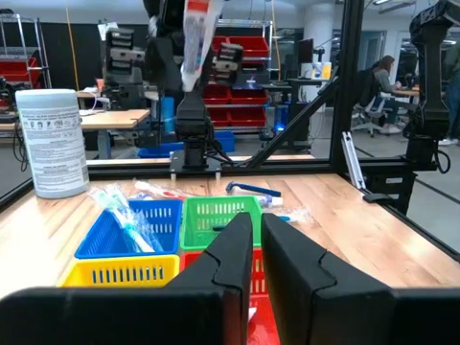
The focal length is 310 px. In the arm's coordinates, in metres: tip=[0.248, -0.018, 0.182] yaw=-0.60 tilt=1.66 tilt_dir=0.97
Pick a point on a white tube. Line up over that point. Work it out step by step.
White tube: at (201, 27)
Where the gripper would land: below the image
Gap right in the image ≈ -0.041 m
Gap up in the image ≈ 0.231 m
Image right, in the arm's axes = (cos(yaw), sin(yaw)) = (cos(-0.60), sin(-0.60)) = (0.825, -0.565)
Image up, in the arm's axes = (-sin(yaw), cos(yaw)) = (0.565, 0.825)
Move = gap right × image right + gap up × image up = -0.041 × (0.825, -0.565) + 0.231 × (0.565, 0.825) = (0.097, 0.214) m
Target = tip + move = (0.248, -0.018) + (0.097, 0.214) = (0.345, 0.196) m
Length of the move = √(0.097² + 0.214²) = 0.235 m
Lined up before moving (within 0.02 m)? 0.235 ≥ 0.02, so no
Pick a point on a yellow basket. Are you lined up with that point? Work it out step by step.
Yellow basket: at (137, 271)
Where the gripper would land: below the image
Gap right in the image ≈ -0.107 m
Gap up in the image ≈ 0.193 m
Image right, in the arm's axes = (cos(yaw), sin(yaw)) = (cos(-0.60), sin(-0.60)) = (0.825, -0.565)
Image up, in the arm's axes = (-sin(yaw), cos(yaw)) = (0.565, 0.825)
Move = gap right × image right + gap up × image up = -0.107 × (0.825, -0.565) + 0.193 × (0.565, 0.825) = (0.021, 0.220) m
Target = tip + move = (0.248, -0.018) + (0.021, 0.220) = (0.269, 0.202) m
Length of the move = √(0.021² + 0.220²) = 0.221 m
Lined up (within 0.02 m)? 0.221 ≥ 0.02, so no
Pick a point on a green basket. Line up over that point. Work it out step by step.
Green basket: at (210, 211)
Where the gripper would land: below the image
Gap right in the image ≈ -0.040 m
Gap up in the image ≈ 0.363 m
Image right, in the arm's axes = (cos(yaw), sin(yaw)) = (cos(-0.60), sin(-0.60)) = (0.825, -0.565)
Image up, in the arm's axes = (-sin(yaw), cos(yaw)) = (0.565, 0.825)
Move = gap right × image right + gap up × image up = -0.040 × (0.825, -0.565) + 0.363 × (0.565, 0.825) = (0.172, 0.322) m
Target = tip + move = (0.248, -0.018) + (0.172, 0.322) = (0.420, 0.304) m
Length of the move = √(0.172² + 0.322²) = 0.365 m
Lined up before moving (within 0.02 m)? 0.365 ≥ 0.02, so no
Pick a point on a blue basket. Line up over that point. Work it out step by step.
Blue basket: at (105, 243)
Where the gripper would land: below the image
Gap right in the image ≈ -0.168 m
Gap up in the image ≈ 0.262 m
Image right, in the arm's axes = (cos(yaw), sin(yaw)) = (cos(-0.60), sin(-0.60)) = (0.825, -0.565)
Image up, in the arm's axes = (-sin(yaw), cos(yaw)) = (0.565, 0.825)
Move = gap right × image right + gap up × image up = -0.168 × (0.825, -0.565) + 0.262 × (0.565, 0.825) = (0.009, 0.311) m
Target = tip + move = (0.248, -0.018) + (0.009, 0.311) = (0.257, 0.293) m
Length of the move = √(0.009² + 0.311²) = 0.311 m
Lined up before moving (within 0.02 m)? 0.311 ≥ 0.02, so no
